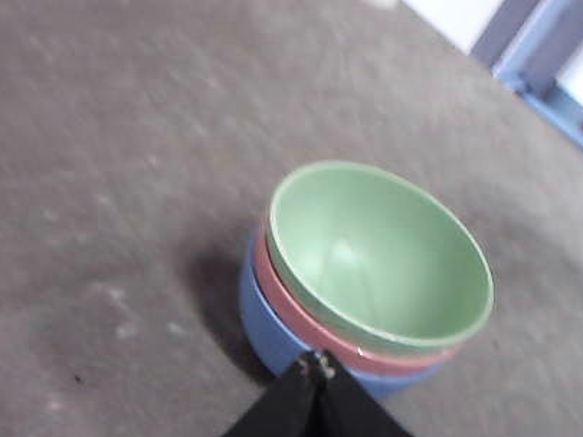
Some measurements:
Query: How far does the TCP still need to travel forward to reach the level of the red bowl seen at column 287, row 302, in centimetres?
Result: 21.0
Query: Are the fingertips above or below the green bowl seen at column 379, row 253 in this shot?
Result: below
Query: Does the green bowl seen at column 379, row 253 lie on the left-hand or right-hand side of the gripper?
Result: right
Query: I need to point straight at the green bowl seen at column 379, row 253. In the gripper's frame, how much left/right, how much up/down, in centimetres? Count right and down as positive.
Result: [4.7, 10.7]
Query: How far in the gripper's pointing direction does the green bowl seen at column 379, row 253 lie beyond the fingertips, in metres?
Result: 0.338
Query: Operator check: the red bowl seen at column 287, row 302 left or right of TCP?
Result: left
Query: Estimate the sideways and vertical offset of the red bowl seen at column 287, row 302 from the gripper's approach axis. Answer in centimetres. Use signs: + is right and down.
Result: [-1.6, 8.6]
